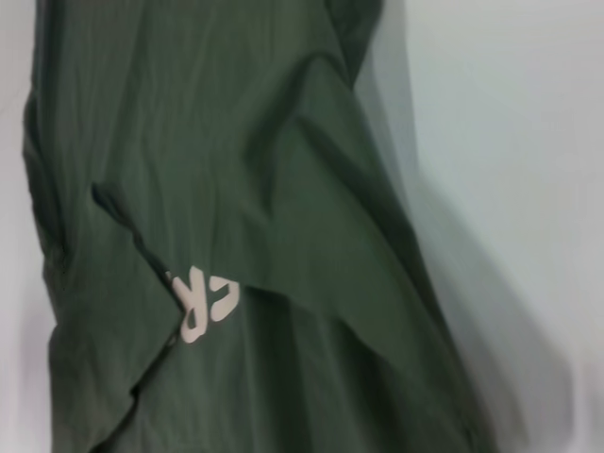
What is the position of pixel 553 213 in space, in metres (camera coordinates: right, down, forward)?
(0.094, -0.006, 0.222)

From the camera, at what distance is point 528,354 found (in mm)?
223

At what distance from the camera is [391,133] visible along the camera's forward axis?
28.3cm

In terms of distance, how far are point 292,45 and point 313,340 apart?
163mm

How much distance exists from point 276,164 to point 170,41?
20.4cm

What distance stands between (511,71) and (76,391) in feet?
1.384

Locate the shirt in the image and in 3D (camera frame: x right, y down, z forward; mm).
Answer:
(237,170), at (-39, -32, 314)

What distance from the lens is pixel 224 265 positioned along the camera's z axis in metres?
0.331

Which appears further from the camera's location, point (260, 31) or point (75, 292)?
point (75, 292)

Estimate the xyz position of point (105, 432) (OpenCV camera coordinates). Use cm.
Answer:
(-15.5, 15.7, 44.4)

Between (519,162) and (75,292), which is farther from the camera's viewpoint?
(75,292)

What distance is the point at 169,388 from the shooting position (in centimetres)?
39.2

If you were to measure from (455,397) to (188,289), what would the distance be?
0.216 metres

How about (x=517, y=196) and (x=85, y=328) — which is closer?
(x=517, y=196)

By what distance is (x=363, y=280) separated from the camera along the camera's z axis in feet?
0.843

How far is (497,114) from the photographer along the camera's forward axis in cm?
24.3

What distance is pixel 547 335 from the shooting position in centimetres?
21.8

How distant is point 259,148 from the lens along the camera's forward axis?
11.99 inches
